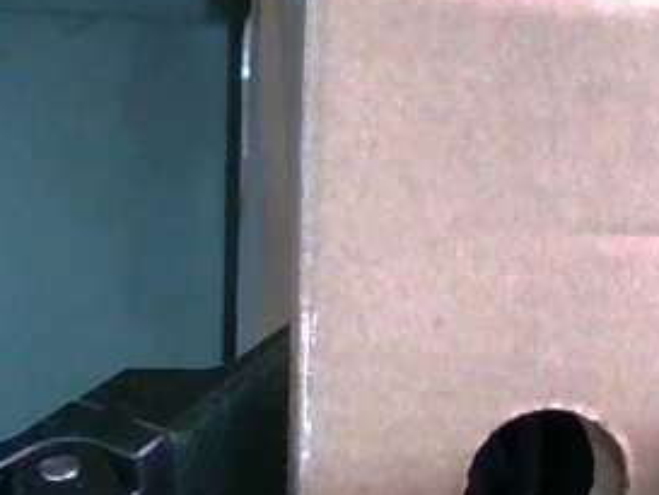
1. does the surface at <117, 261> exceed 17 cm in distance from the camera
Yep.
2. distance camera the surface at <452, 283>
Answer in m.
Approximately 0.123 m.
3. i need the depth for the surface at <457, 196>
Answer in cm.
Approximately 12.2 cm.
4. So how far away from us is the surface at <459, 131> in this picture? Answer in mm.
Approximately 122 mm.
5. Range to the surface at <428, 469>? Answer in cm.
Approximately 12.4 cm.
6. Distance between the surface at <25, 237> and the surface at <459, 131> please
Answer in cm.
Approximately 27.5 cm.
